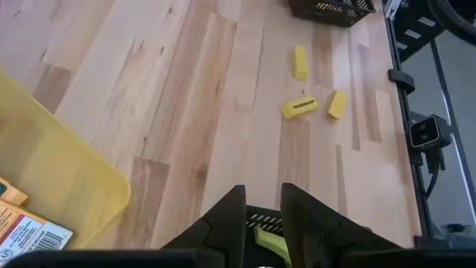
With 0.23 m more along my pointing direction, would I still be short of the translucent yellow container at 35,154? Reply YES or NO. NO.
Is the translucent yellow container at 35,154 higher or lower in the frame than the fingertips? Higher.
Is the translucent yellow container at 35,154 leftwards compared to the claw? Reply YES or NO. YES.
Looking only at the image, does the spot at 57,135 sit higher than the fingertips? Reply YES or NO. YES.
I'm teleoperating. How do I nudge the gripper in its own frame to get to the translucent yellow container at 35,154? Left: 0.217 m / down: 0.039 m / forward: 0.144 m.
